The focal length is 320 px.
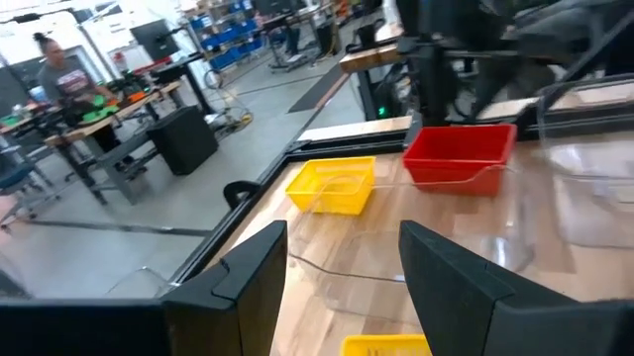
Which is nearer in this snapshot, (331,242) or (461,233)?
(461,233)

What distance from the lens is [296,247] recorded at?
1.817ft

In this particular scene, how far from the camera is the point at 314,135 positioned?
950mm

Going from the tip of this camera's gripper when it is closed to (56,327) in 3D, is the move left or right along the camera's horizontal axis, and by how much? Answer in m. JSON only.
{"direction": "left", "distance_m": 0.038}

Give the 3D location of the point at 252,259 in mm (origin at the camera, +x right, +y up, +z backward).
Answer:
(-16, -18, -75)

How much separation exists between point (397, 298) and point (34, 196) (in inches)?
212.38

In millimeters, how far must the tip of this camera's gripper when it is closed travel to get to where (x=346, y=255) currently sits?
404

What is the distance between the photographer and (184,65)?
13.759ft

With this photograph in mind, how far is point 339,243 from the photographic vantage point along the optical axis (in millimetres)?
529

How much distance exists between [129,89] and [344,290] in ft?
13.001

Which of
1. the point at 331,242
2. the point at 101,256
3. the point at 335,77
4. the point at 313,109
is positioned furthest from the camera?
the point at 335,77

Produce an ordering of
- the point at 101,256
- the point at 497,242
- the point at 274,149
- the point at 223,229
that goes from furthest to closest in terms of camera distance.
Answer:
the point at 274,149, the point at 101,256, the point at 223,229, the point at 497,242

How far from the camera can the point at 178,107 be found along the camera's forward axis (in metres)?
3.949

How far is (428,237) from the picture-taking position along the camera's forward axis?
0.090m

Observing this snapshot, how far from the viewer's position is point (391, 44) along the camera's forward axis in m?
1.715

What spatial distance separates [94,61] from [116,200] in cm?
163.2

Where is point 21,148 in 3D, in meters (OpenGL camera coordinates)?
(-3.522, 0.377, -3.756)

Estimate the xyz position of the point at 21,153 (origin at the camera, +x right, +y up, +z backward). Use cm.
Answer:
(-356.9, 32.2, -380.5)

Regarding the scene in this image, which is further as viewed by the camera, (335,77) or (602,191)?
(335,77)

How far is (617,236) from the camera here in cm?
37.8

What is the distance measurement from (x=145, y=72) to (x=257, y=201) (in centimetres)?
372.4

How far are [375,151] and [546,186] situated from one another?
343 millimetres

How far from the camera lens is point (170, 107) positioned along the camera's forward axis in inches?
156.38

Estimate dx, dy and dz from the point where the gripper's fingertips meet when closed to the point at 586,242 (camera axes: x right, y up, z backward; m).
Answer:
(0.314, -0.056, -0.275)

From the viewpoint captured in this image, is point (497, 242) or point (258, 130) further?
point (258, 130)

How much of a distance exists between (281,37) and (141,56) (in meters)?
3.113

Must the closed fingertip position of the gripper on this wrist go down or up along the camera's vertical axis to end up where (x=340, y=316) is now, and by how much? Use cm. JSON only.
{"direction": "down", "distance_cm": 15.7}
